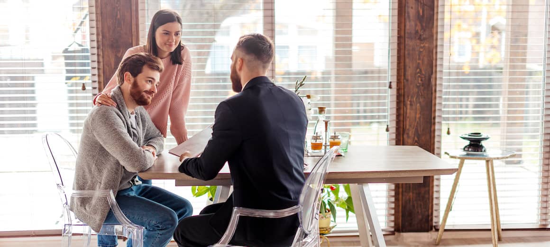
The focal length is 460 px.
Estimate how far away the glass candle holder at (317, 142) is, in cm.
233.8
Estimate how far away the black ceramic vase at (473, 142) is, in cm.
284.2
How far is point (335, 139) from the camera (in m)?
2.357
